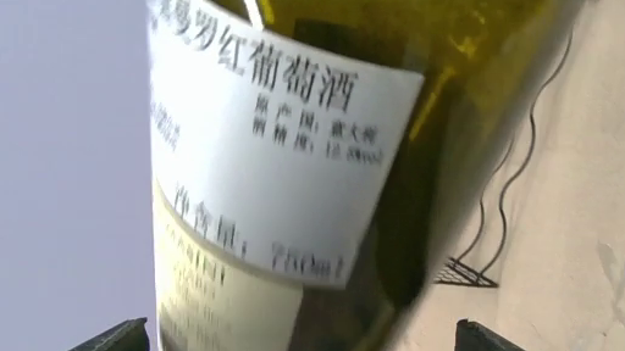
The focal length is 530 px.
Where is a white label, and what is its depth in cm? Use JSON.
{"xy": [280, 116], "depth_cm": 7.6}
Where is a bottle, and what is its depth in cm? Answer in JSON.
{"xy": [352, 59], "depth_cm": 6.9}
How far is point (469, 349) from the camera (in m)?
0.135
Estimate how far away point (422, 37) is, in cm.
6.7
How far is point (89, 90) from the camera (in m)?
0.635
